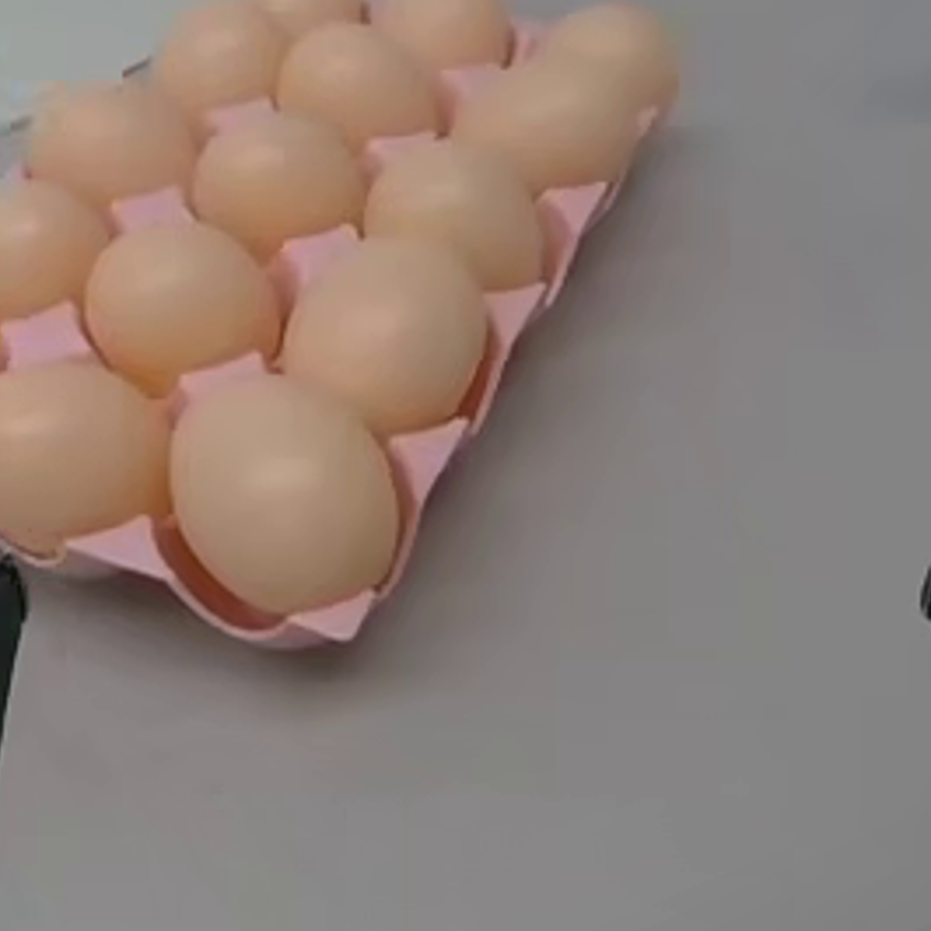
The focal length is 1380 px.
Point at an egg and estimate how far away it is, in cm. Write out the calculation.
Pixel: (288, 509)
Edges: (176, 519), (390, 466)
Size in the image = sqrt((390 - 176)^2 + (519 - 466)^2) = 220 px
Actual size ≈ 3.9 cm
Depth = focal length * actual size / size in the image = 1380 * 3.9 / 220 = 24.5 cm
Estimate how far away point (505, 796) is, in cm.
23.7
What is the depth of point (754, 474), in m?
0.29
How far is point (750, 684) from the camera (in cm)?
25.1
